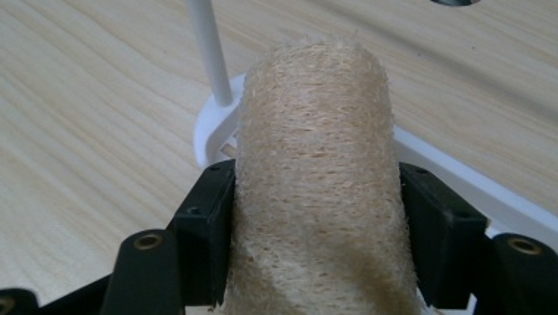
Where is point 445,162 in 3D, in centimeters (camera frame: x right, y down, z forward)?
(6.7, 0.2, 12.8)

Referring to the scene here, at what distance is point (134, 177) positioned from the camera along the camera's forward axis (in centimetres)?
14.2

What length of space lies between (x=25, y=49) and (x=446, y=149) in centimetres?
22.3

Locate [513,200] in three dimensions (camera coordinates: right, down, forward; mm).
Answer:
(90, 17, 121)

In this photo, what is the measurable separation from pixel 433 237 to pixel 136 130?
134mm

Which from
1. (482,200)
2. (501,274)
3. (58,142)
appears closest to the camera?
(501,274)

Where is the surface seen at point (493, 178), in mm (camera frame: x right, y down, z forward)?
(97, 10, 142)

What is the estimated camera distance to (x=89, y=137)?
0.493 feet

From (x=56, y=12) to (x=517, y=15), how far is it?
0.27 m

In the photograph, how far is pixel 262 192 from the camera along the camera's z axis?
0.07 m

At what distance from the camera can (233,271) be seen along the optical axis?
0.07 m

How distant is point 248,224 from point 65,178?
0.11 metres

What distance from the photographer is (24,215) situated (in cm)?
13.4

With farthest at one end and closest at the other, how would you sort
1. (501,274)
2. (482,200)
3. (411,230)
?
1. (482,200)
2. (411,230)
3. (501,274)

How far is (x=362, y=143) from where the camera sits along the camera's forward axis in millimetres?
75

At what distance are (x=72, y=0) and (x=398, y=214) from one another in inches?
8.47

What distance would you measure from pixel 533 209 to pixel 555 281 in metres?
0.08

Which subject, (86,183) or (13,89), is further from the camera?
(13,89)

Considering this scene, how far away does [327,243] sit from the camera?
6.7 cm

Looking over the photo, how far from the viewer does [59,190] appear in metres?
0.14

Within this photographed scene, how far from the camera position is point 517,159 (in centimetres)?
14.6

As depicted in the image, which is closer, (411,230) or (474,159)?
(411,230)

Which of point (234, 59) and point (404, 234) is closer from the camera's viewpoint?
point (404, 234)
